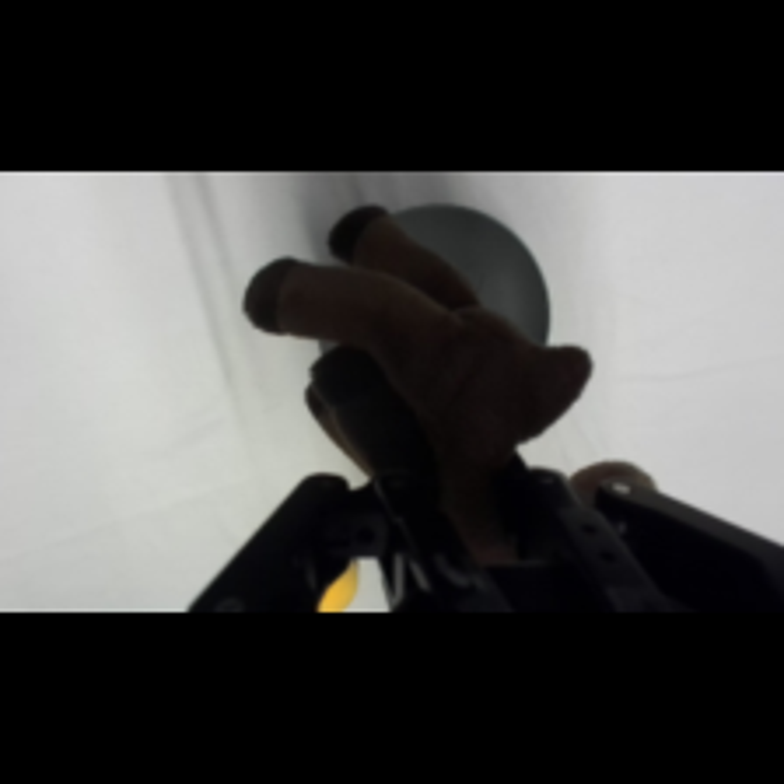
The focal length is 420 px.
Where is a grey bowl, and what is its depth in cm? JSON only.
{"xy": [498, 271], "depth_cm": 33.6}
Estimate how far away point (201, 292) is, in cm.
35.8
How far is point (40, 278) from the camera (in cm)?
34.6
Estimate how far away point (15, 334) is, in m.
0.356
